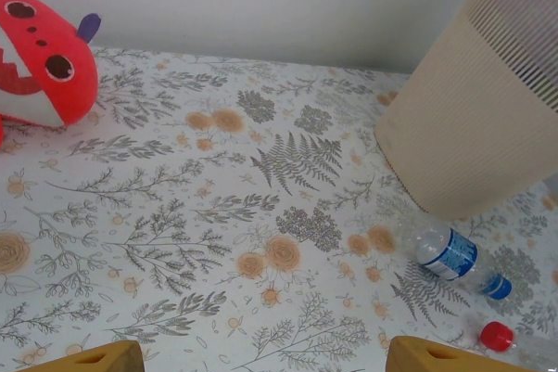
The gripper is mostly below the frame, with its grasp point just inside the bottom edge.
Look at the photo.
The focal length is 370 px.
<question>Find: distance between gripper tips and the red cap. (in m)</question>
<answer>0.427 m</answer>
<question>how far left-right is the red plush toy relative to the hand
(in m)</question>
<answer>0.201 m left</answer>
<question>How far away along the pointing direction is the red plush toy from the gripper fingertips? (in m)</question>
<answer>0.269 m</answer>
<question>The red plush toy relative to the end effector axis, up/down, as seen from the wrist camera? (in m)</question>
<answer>0.062 m up</answer>
